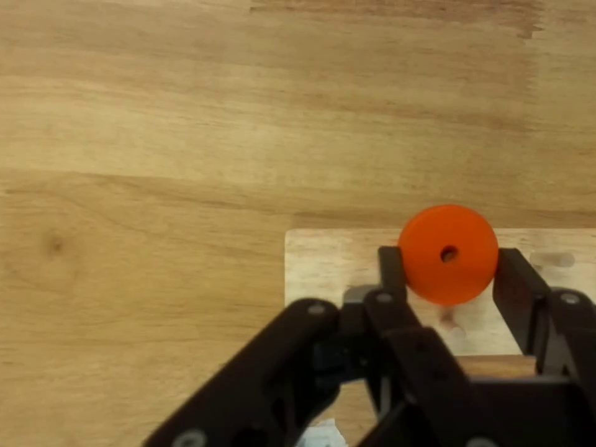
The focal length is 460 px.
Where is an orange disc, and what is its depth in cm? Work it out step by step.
Pixel: (447, 244)
Edges: (439, 205), (461, 303)
Apparent size = √((461 − 439)² + (303 − 205)²) = 100 px
Actual size ≈ 3.5 cm
Depth = focal length × actual size ÷ apparent size = 460 × 3.5 ÷ 100 = 16.1 cm
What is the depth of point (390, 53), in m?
0.209
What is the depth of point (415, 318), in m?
0.116
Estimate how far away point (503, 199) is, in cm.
20.8
